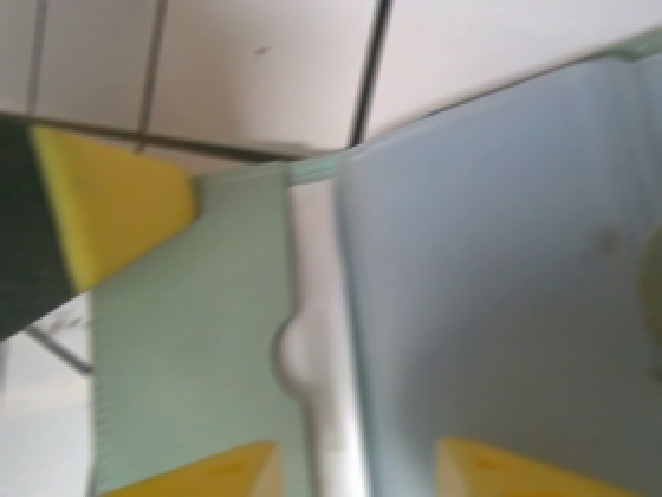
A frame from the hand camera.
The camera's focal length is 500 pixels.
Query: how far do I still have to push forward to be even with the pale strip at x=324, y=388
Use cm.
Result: 3.3 cm.
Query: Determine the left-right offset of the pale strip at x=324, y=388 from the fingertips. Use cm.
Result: 0.8 cm to the left.
